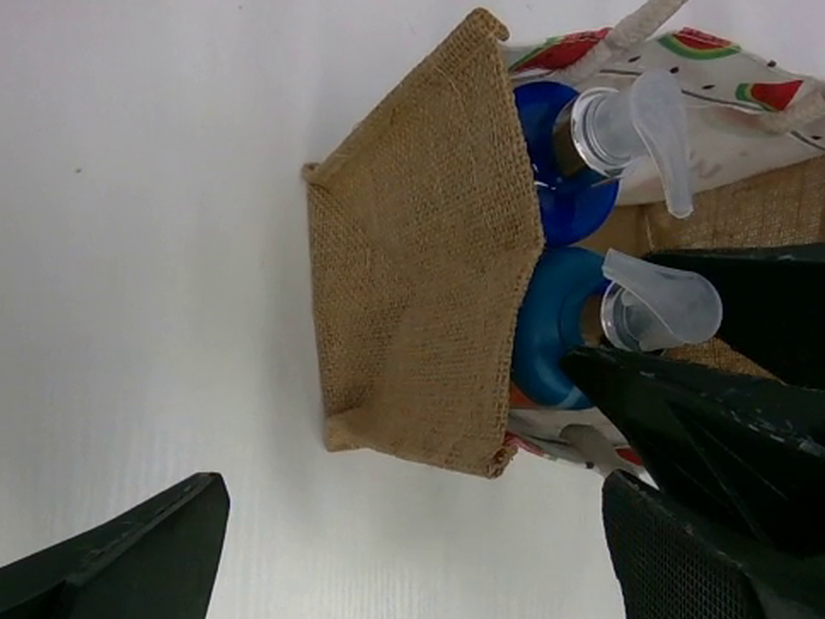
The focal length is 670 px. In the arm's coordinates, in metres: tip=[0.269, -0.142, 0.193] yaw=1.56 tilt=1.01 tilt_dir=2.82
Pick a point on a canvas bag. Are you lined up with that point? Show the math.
Canvas bag: at (423, 210)
Spot straight below the gripper: (245, 468)
Gap right in the picture ≈ 0.044 m
Gap up in the picture ≈ 0.097 m
Picture right, in the arm's axes = (cos(yaw), sin(yaw)) = (cos(1.56), sin(1.56)) = (0.011, 1.000)
Picture up, in the arm's axes = (-sin(yaw), cos(yaw)) = (-1.000, 0.011)
Move = gap right × picture right + gap up × picture up = 0.044 × (0.011, 1.000) + 0.097 × (-1.000, 0.011) = (-0.097, 0.045) m
New position = tip + move = (0.269, -0.142) + (-0.097, 0.045) = (0.172, -0.097) m
Length of the move = √((-0.097)² + 0.045²) = 0.107 m
Lined up (within 0.02 m)? 0.107 ≥ 0.02, so no
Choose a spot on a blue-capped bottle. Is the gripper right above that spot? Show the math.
Blue-capped bottle: at (587, 137)
Spot straight below the gripper: (245, 468)
Gap right in the picture ≈ 0.064 m
Gap up in the picture ≈ 0.101 m
Picture right, in the arm's axes = (cos(yaw), sin(yaw)) = (cos(1.56), sin(1.56)) = (0.011, 1.000)
Picture up, in the arm's axes = (-sin(yaw), cos(yaw)) = (-1.000, 0.011)
Move = gap right × picture right + gap up × picture up = 0.064 × (0.011, 1.000) + 0.101 × (-1.000, 0.011) = (-0.100, 0.065) m
New position = tip + move = (0.269, -0.142) + (-0.100, 0.065) = (0.169, -0.077) m
Length of the move = √((-0.100)² + 0.065²) = 0.119 m
Lined up (within 0.02 m)? 0.119 ≥ 0.02, so no
